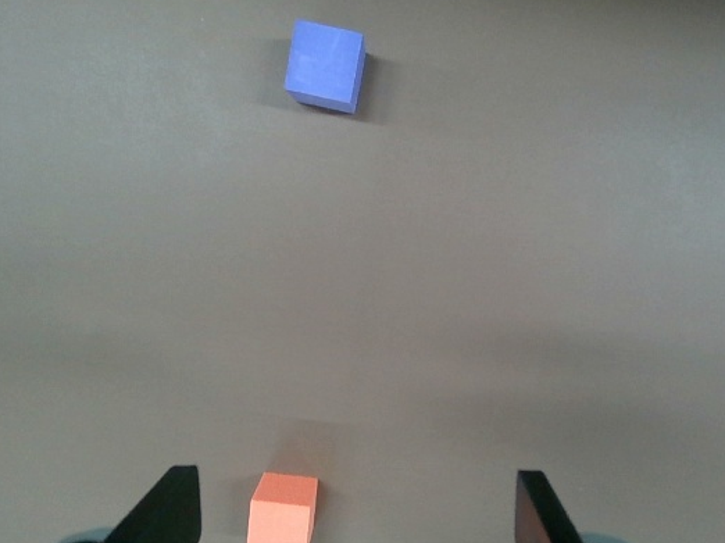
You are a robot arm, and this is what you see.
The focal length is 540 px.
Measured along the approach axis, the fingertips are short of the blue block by 0.330 m.
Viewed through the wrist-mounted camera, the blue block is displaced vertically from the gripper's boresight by 0.210 m up.
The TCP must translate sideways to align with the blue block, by 0.049 m to the left.
